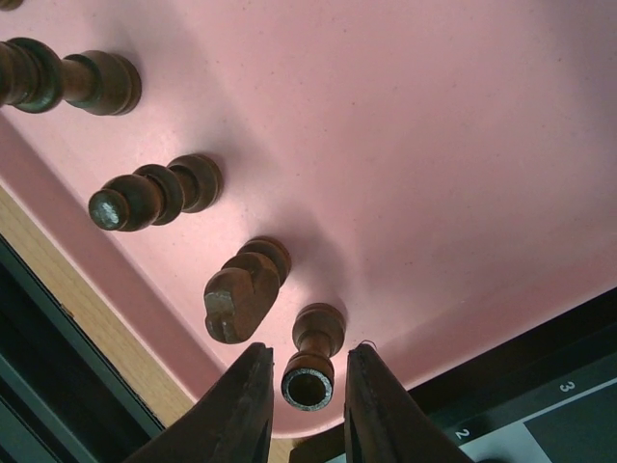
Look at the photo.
Distance to the spot at pixel (105, 387) exceeds distance to the spot at pixel (572, 232) by how much? No need to be exact.
Answer: 3 in
dist the spot at pixel (363, 283) to the spot at pixel (105, 387)? No need to be exact.
Answer: 5 in
How far from the camera would you say the spot at pixel (339, 66) is? No need to be exact.
Answer: 4 in
Is the spot at pixel (274, 77) less than 5 in away from where the picture was taken?
Answer: Yep
How much distance separates the camera from the spot at pixel (506, 181)? No need to be exact.
Answer: 4 in
I want to know how far the spot at pixel (363, 283) is from the camera. No need to be exact.
Answer: 5 in
What is the true 3D distance from the spot at pixel (572, 232) to the spot at pixel (339, 66)? No need to be exact.
Answer: 3 in
